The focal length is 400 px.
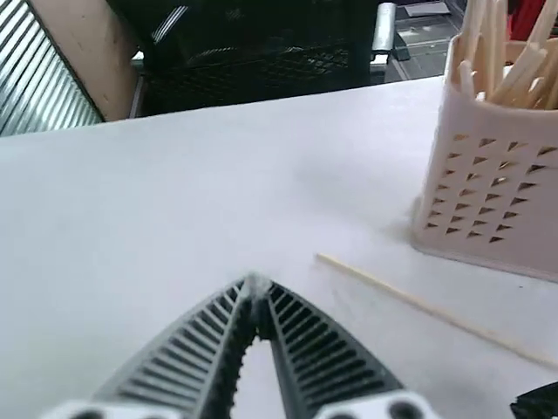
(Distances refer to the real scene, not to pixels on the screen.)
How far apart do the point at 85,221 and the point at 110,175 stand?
51 mm

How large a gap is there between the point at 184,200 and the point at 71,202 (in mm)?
104

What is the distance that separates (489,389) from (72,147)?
403 mm

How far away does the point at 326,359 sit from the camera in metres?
0.097

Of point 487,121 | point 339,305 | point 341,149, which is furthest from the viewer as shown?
point 341,149

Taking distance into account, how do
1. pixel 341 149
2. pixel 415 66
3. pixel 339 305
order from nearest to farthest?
pixel 339 305
pixel 341 149
pixel 415 66

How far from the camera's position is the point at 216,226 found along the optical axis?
323 mm

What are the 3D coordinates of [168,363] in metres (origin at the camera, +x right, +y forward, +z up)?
(-0.024, 0.094, -0.037)

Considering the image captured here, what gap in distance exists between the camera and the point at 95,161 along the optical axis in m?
0.383

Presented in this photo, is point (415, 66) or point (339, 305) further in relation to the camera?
point (415, 66)

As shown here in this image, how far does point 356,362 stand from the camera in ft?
0.313

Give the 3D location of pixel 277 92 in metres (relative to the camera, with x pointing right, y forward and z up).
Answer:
(0.014, 0.713, 0.202)

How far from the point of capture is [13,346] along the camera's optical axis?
0.918 ft

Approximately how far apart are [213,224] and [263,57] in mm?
431

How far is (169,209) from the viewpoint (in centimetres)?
33.8

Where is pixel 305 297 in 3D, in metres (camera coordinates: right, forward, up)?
(0.025, 0.279, -0.065)

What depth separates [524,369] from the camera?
244mm

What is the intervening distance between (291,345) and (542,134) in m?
0.189

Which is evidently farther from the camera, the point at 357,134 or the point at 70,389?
the point at 357,134

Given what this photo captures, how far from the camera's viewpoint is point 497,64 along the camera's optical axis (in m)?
0.245

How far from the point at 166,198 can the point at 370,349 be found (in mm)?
205

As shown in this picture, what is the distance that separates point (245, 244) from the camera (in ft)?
1.014

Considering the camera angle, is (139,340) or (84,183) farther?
(84,183)
